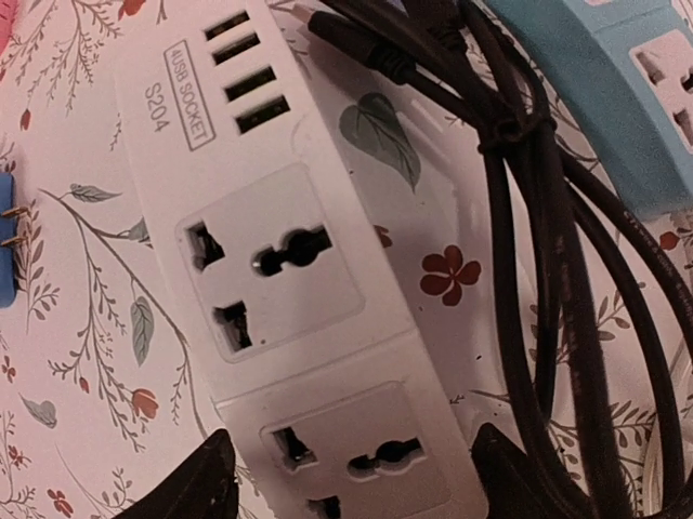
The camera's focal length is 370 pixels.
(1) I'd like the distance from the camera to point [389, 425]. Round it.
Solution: Point [389, 425] sits about 7 centimetres away.
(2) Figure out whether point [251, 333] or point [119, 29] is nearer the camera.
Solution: Looks like point [251, 333].
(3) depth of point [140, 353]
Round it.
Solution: Somewhere near 11 centimetres.
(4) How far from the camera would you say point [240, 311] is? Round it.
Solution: I'd estimate 8 centimetres.
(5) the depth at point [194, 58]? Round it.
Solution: Looks like 8 centimetres.
